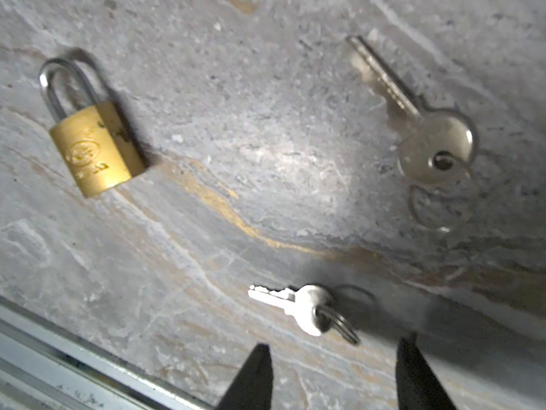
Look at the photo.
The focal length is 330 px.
Less than 6 cm from the camera: is that where the surface at (x=391, y=304) is? Return JSON.
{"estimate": false}
Estimate the distance from the camera to the surface at (x=494, y=62). In centimetres, please. A rough figure will do. Return JSON.
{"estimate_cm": 7}
Find the difference in distance from the camera, the surface at (x=178, y=341) versus the surface at (x=174, y=36). In centimetres, please. A rough figure will do. Return JSON.
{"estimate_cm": 5}
Which is nearer to the camera, would you say: the surface at (x=203, y=340) or the surface at (x=258, y=101)? Return JSON.
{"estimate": "surface at (x=258, y=101)"}
